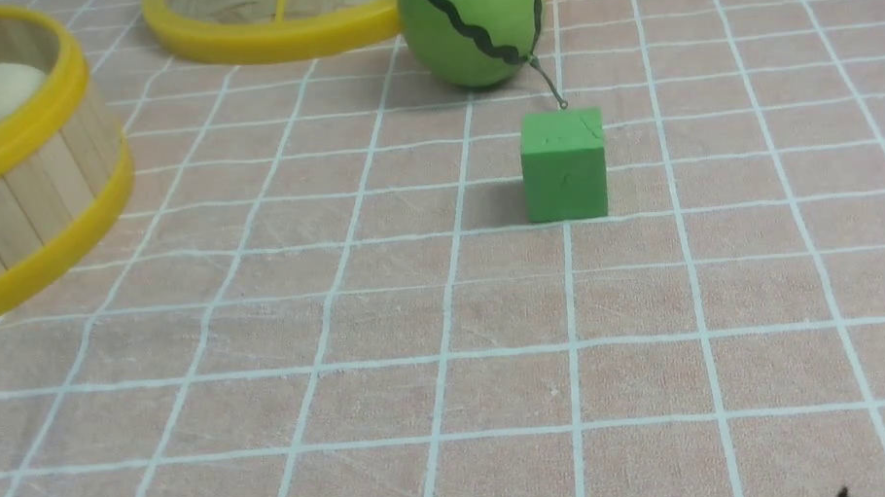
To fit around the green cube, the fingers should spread 35 millimetres.
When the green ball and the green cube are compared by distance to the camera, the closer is the green cube.
